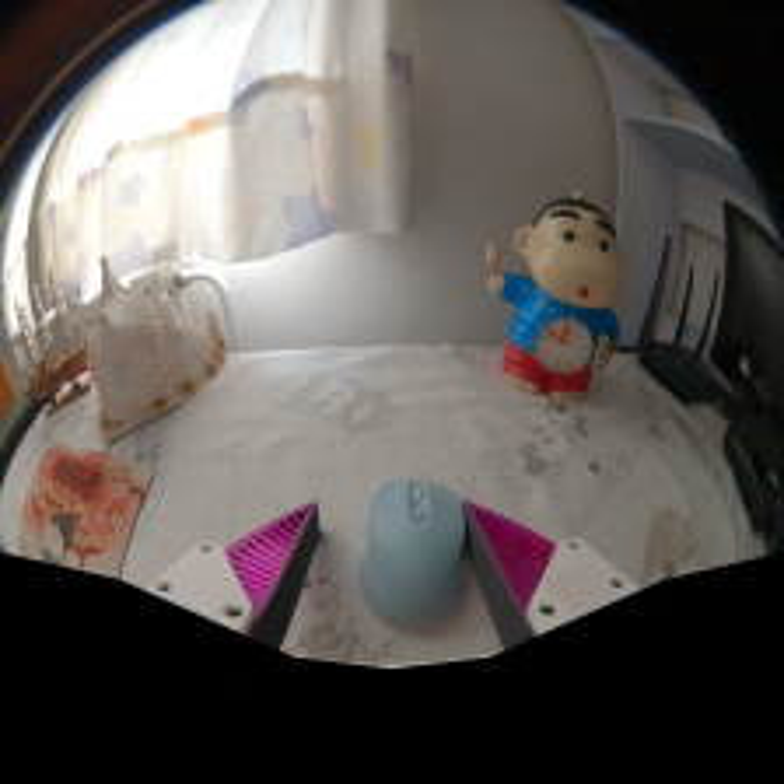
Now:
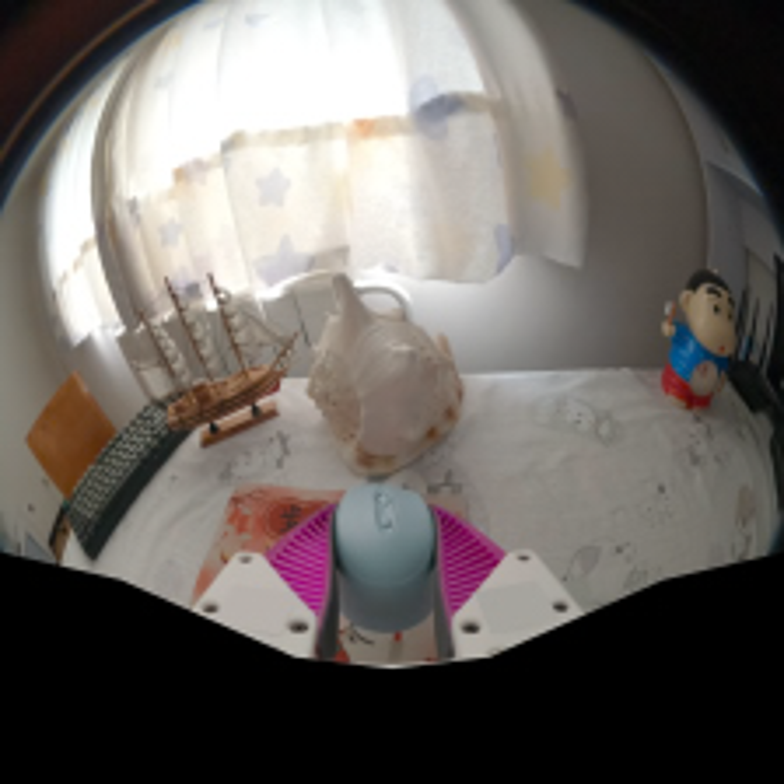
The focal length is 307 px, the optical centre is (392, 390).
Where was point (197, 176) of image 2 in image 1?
[90, 183]
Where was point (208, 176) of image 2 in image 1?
[97, 182]
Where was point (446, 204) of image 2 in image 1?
[238, 183]
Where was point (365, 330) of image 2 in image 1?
[107, 303]
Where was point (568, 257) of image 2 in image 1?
[385, 224]
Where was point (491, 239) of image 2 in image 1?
[278, 211]
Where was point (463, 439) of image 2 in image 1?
[187, 413]
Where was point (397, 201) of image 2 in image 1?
[208, 188]
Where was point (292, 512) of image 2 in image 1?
[62, 464]
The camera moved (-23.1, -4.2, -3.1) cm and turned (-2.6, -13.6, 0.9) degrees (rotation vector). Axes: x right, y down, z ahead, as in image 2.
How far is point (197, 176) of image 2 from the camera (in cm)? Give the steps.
Same point in image 1: (90, 183)
Lens distortion: too large to triangulate
Estimated depth ≈ 40.0 cm
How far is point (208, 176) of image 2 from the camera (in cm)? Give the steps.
Same point in image 1: (97, 182)
Lens distortion: too large to triangulate
Estimated depth ≈ 41.4 cm
